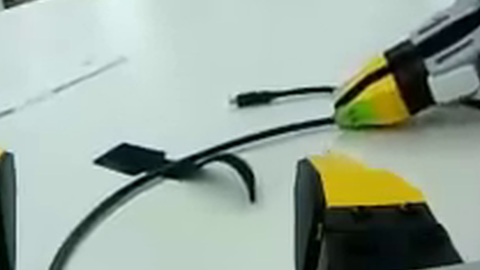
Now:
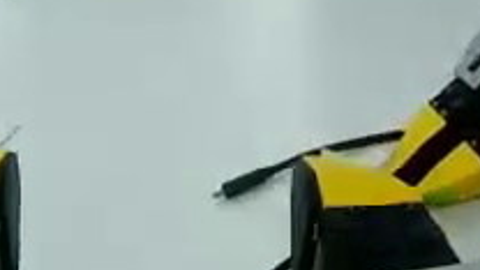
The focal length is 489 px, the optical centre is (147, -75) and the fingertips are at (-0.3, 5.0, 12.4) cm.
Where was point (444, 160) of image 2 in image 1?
[371, 86]
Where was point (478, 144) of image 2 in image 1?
[401, 80]
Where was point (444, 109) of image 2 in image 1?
[390, 56]
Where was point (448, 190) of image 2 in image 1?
[371, 113]
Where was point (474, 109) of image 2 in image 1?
[407, 57]
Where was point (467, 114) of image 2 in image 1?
[401, 59]
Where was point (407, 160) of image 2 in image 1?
[349, 89]
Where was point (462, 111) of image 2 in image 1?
[399, 58]
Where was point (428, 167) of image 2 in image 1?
[359, 91]
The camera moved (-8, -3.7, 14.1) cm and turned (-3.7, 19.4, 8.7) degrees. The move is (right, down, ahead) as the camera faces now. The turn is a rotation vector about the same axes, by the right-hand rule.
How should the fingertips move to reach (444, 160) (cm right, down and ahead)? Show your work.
In image 1: (371, 86)
Lens distortion: too large to triangulate
Depth ≈ 18.0 cm
Right of the camera ≈ 14.0 cm
Down from the camera ≈ 11.1 cm
Offset = (right, down, depth) - fingertips = (14.0, 11.1, 18.0) - (-0.3, 5.0, 12.4) = (14.3, 6.1, 5.6) cm
Would closing now pinch that exact spot? no
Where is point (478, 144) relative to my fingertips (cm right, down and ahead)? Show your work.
In image 1: (401, 80)
Lens distortion: too large to triangulate
Depth ≈ 17.3 cm
Right of the camera ≈ 15.5 cm
Down from the camera ≈ 10.2 cm
Offset = (right, down, depth) - fingertips = (15.5, 10.2, 17.3) - (-0.3, 5.0, 12.4) = (15.8, 5.2, 4.9) cm
Would closing now pinch that exact spot? no
